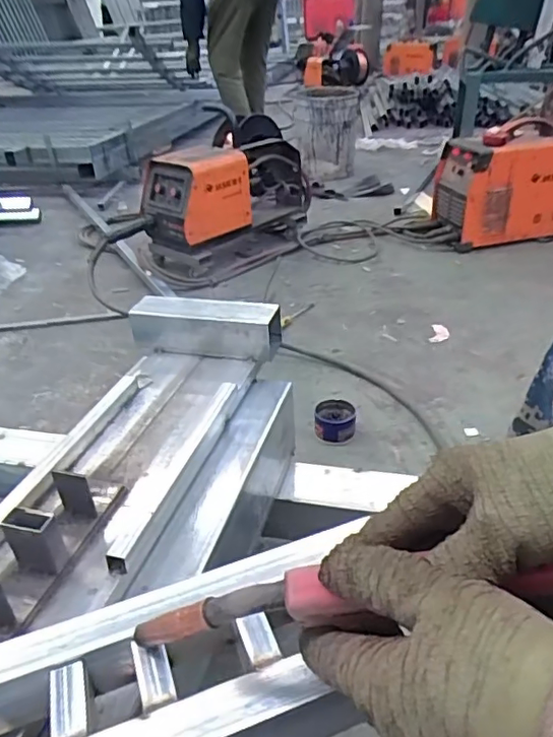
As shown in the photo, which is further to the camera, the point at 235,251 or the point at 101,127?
the point at 101,127

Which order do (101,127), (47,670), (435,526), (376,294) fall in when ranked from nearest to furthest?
(435,526)
(47,670)
(376,294)
(101,127)

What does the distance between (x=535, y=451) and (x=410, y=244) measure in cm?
166.7

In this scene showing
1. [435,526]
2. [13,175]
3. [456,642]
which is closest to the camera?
[456,642]

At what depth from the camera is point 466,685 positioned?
0.217 meters

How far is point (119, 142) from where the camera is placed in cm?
226.4

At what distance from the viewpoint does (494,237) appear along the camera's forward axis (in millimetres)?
1797

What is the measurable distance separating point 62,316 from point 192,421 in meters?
0.949

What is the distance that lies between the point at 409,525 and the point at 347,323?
1163mm

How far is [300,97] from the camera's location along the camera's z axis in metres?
2.220

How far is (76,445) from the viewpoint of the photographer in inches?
25.18

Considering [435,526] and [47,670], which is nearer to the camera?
[435,526]

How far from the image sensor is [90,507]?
543mm

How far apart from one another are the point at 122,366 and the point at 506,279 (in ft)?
3.571

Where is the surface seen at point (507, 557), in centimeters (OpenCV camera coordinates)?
(10.6, 8.7, 26.6)

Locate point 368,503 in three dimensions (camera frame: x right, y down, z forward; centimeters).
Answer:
(11.9, 17.5, 75.4)

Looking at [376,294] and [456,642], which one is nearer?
[456,642]

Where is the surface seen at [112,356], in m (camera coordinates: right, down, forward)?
(-0.379, -0.027, 1.345)

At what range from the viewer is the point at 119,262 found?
5.654 ft

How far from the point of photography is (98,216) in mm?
2049

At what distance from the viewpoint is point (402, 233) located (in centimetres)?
191.7

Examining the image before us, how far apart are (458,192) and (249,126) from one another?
0.656 m

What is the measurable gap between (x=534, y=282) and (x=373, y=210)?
2.283 ft
